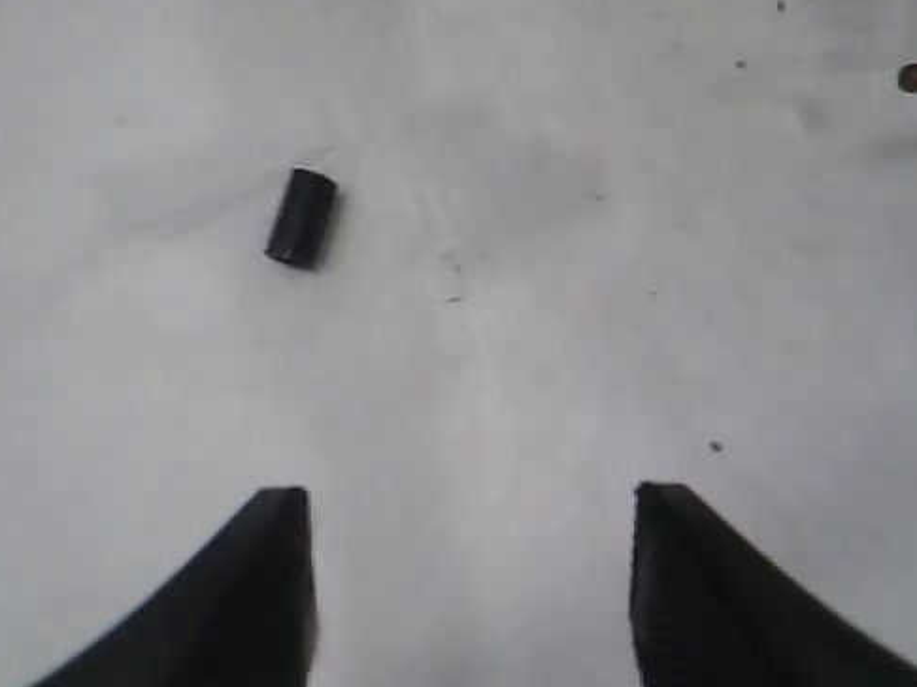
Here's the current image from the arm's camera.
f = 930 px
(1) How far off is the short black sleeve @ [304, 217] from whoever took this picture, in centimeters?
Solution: I'd estimate 33.8 centimeters.
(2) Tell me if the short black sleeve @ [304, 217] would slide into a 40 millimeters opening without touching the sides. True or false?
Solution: True
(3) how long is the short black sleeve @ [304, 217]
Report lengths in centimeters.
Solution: 3.5 centimeters or so.
